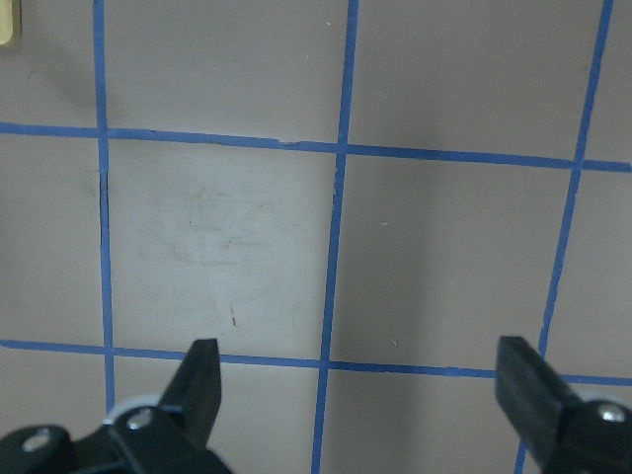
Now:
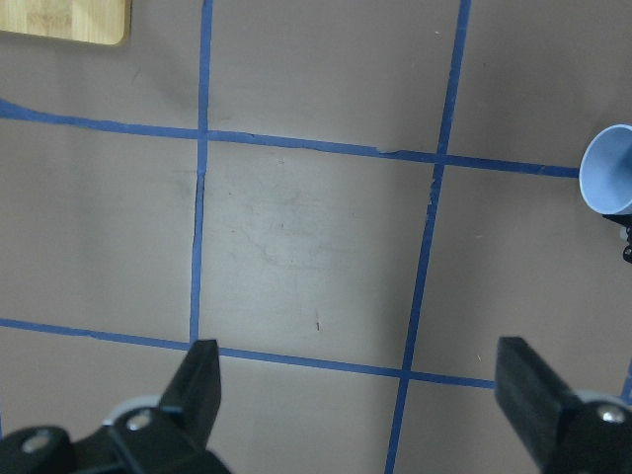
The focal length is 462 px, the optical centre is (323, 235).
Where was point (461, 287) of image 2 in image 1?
[372, 275]
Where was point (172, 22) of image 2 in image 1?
[63, 20]
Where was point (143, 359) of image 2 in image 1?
[58, 366]
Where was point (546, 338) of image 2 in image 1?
[458, 320]
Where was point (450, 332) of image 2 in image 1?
[365, 319]
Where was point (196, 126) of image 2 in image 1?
[95, 125]
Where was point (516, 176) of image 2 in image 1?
[416, 162]
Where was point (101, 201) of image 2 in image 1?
[2, 206]
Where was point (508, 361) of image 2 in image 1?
on the gripper
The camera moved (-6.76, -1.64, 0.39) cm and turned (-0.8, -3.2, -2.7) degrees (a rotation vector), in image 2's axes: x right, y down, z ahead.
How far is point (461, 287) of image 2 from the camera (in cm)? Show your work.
In image 1: (372, 275)
Lens distortion: small
With the camera's turn undone = (372, 275) rotated by (0.8, 3.2, 2.7) degrees = (396, 272)
Shift in x = 396 − 461 = -65 px
Pixels from centre = 396 − 323 = 73 px
Depth = (focal length × move right − pixels from centre × move ahead) / shift = (462 × (-6.76) − 73 × 0.39) / (-65) = (-3123.12 − 28.47) / (-65) = -3151.59 / (-65) = 48.5 cm
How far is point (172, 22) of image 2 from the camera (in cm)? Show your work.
In image 1: (63, 20)
Lens distortion: small
With the camera's turn undone = (63, 20) rotated by (0.8, 3.2, 2.7) degrees = (105, 7)
Shift in x = 105 − 172 = -67 px
Pixels from centre = 105 − 323 = -218 px
Depth = (focal length × move right − pixels from centre × move ahead) / shift = (462 × (-6.76) − (-218) × 0.39) / (-67) = (-3123.12 − (-85.02)) / (-67) = -3038.1 / (-67) = 45.3 cm
